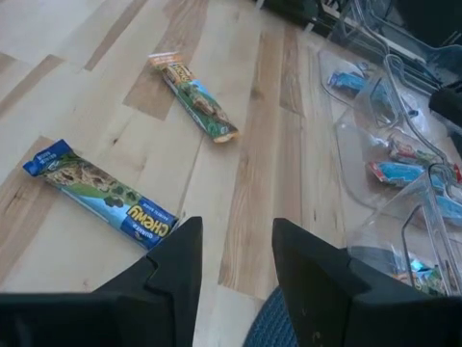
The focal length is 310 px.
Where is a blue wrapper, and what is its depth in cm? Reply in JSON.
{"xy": [132, 213], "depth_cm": 23.8}
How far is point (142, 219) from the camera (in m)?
0.24
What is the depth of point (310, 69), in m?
0.52
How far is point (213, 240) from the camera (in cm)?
26.9
